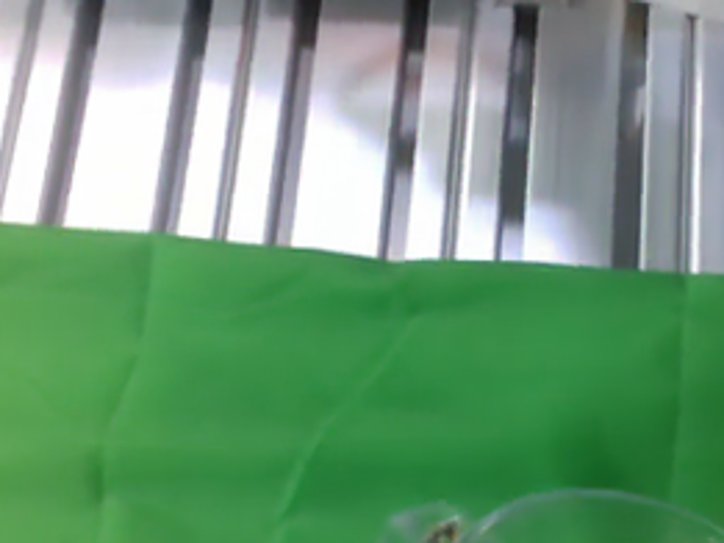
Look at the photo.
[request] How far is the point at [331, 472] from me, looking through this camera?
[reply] About 15.6 inches
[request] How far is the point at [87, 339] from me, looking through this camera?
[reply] About 16.5 inches
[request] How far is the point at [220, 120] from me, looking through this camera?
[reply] About 17.5 inches
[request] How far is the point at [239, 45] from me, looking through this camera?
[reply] About 17.8 inches
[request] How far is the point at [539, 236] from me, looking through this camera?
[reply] About 16.5 inches
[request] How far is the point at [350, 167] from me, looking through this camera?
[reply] About 17.1 inches
